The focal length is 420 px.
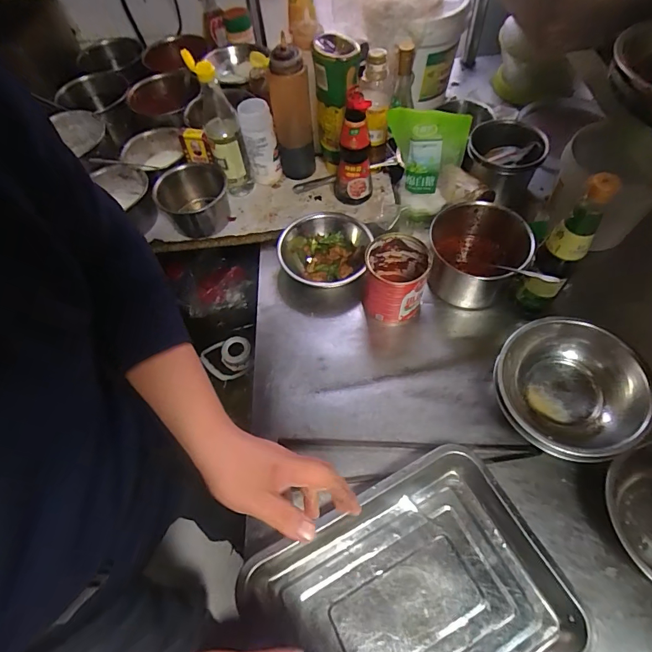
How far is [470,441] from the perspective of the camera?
602 millimetres

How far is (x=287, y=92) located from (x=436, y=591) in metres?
0.788

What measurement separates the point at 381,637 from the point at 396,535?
0.109 meters

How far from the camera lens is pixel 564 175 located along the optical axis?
0.726 meters

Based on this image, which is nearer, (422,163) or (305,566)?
(305,566)

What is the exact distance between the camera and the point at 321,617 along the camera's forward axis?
49.8 centimetres

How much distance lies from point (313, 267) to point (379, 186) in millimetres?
239

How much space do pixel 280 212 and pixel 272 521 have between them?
23.43 inches

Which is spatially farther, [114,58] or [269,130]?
[114,58]

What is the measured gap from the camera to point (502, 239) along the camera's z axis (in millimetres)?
734

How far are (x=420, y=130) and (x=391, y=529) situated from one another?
2.015 ft

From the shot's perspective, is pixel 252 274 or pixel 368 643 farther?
pixel 252 274

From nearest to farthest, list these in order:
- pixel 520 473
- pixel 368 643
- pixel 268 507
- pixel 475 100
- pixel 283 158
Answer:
1. pixel 268 507
2. pixel 368 643
3. pixel 520 473
4. pixel 283 158
5. pixel 475 100

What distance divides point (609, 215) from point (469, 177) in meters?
0.239

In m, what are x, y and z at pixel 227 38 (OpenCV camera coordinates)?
(-0.229, -0.670, 0.963)

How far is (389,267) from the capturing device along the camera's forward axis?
73.6 cm

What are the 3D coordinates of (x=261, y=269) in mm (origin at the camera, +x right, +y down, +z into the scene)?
(-124, -109, 797)

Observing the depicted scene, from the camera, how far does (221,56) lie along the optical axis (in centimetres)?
95.8

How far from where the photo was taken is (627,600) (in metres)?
0.499

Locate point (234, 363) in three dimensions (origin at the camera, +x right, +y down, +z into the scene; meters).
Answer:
(-0.227, 0.094, 1.034)

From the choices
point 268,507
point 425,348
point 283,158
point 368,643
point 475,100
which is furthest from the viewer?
point 475,100

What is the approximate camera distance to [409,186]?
781 millimetres

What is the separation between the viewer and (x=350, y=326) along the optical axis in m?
0.704
